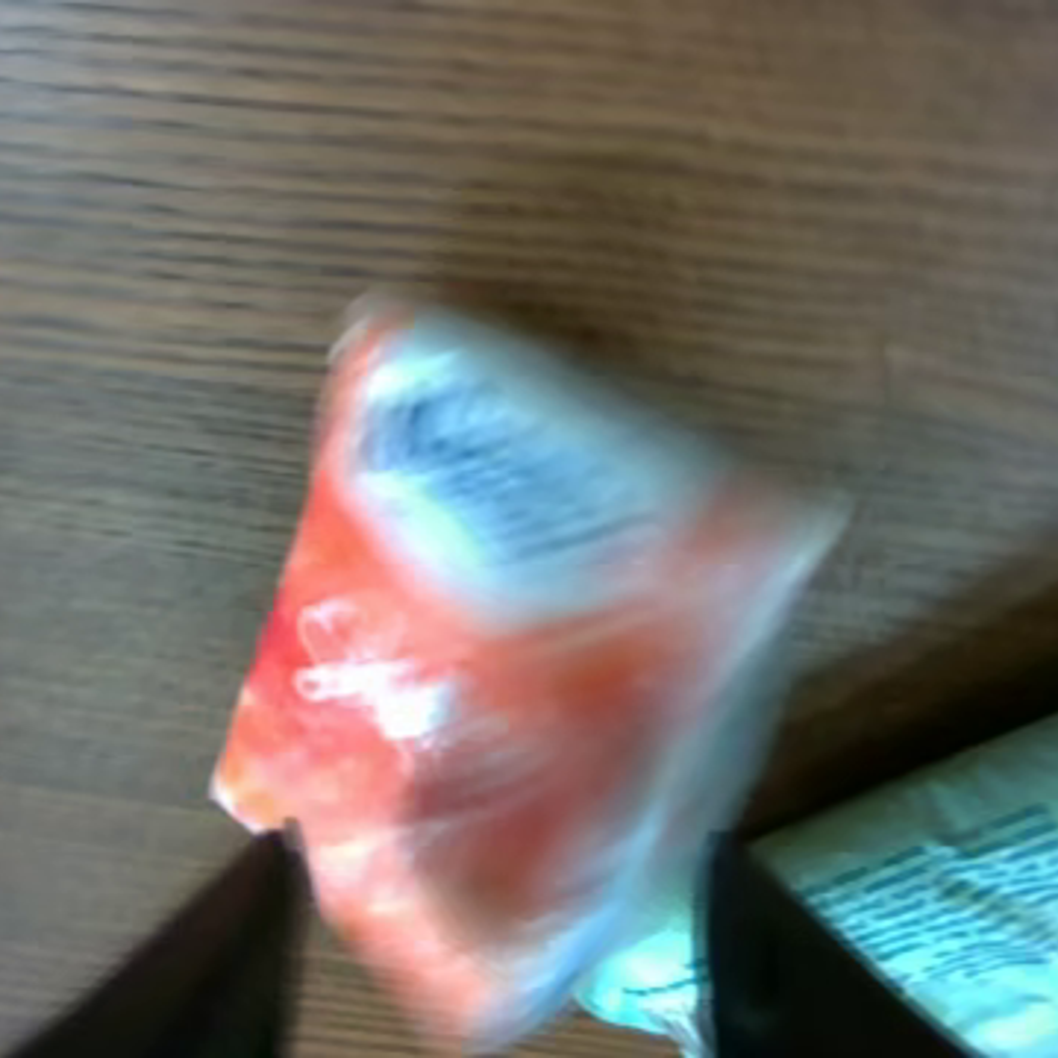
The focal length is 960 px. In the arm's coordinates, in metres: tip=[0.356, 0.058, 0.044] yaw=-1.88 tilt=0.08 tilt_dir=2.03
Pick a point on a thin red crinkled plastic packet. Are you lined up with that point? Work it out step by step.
Thin red crinkled plastic packet: pixel (504, 718)
Where the gripper would land: (522, 591)
Gap right in the picture ≈ 0.000 m
Gap up in the picture ≈ 0.014 m (measured in the arm's xy plane; from this camera angle, the point appears below the landing spot)
Picture right, in the arm's axes = (cos(yaw), sin(yaw)) = (cos(-1.88), sin(-1.88)) = (-0.304, -0.953)
Picture up, in the arm's axes = (-sin(yaw), cos(yaw)) = (0.953, -0.304)
Move = gap right × picture right + gap up × picture up = 0.000 × (-0.304, -0.953) + 0.014 × (0.953, -0.304) = (0.013, -0.004) m
New position = tip + move = (0.356, 0.058) + (0.013, -0.004) = (0.369, 0.054) m
Length of the move = √(0.013² + (-0.004)²) = 0.014 m
Lined up (within 0.02 m)? 0.014 < 0.02, so yes
